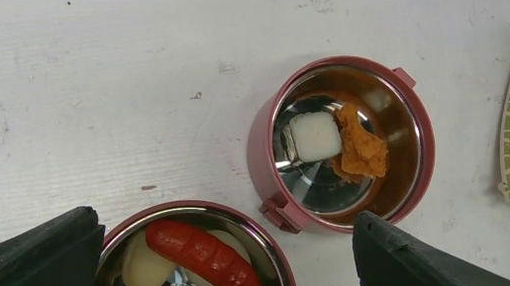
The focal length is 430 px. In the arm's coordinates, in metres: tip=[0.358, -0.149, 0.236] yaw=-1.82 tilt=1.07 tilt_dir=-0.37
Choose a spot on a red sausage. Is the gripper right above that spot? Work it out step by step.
Red sausage: pixel (178, 241)
Spot straight below the gripper: (185, 229)
Offset right in the picture ≈ -0.004 m
Offset up in the picture ≈ -0.008 m
Picture right, in the arm's axes = (cos(yaw), sin(yaw)) = (cos(-1.82), sin(-1.82)) = (-0.247, -0.969)
Picture up, in the arm's axes = (-sin(yaw), cos(yaw)) = (0.969, -0.247)
Move = offset right × picture right + offset up × picture up = -0.004 × (-0.247, -0.969) + (-0.008) × (0.969, -0.247) = (-0.007, 0.006) m
Target = tip + move = (0.358, -0.149) + (-0.007, 0.006) = (0.351, -0.143) m
Length of the move = √((-0.007)² + 0.006²) = 0.009 m
Lined up (within 0.02 m)? 0.009 < 0.02, so yes
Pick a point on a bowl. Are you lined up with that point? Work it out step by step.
Bowl: pixel (345, 76)
Spot straight below the gripper: (185, 229)
Offset right in the picture ≈ 0.135 m
Offset up in the picture ≈ 0.133 m
Picture right, in the arm's axes = (cos(yaw), sin(yaw)) = (cos(-1.82), sin(-1.82)) = (-0.247, -0.969)
Picture up, in the arm's axes = (-sin(yaw), cos(yaw)) = (0.969, -0.247)
Move = offset right × picture right + offset up × picture up = 0.135 × (-0.247, -0.969) + 0.133 × (0.969, -0.247) = (0.096, -0.164) m
Target = tip + move = (0.358, -0.149) + (0.096, -0.164) = (0.454, -0.313) m
Length of the move = √(0.096² + (-0.164)²) = 0.190 m
Lined up (within 0.02 m)? 0.190 ≥ 0.02, so no
